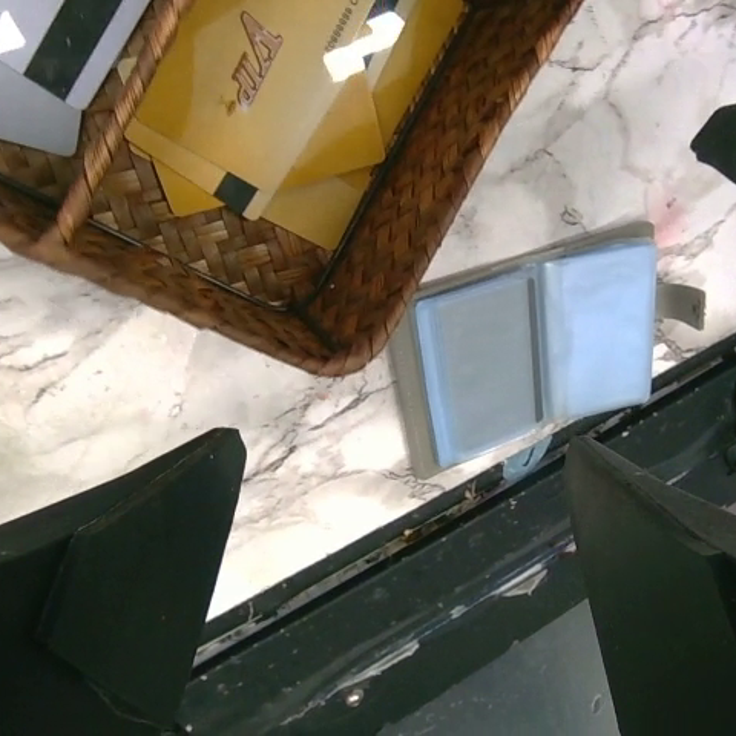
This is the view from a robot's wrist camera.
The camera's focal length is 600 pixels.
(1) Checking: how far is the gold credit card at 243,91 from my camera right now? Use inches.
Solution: 8.5in
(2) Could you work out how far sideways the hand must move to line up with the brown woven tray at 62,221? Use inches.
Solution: left 3.2in
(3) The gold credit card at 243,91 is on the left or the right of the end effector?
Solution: left
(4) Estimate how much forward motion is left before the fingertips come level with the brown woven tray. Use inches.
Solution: 1.6in
